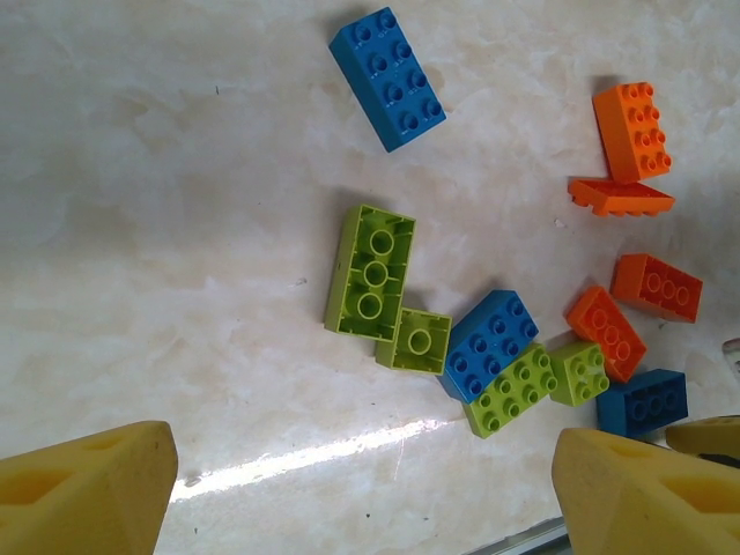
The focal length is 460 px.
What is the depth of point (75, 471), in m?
0.070
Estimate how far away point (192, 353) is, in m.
0.212
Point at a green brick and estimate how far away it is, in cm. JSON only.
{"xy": [417, 347], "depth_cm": 23.8}
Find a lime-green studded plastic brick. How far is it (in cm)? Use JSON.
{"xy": [363, 309], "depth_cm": 22.9}
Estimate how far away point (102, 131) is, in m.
0.197
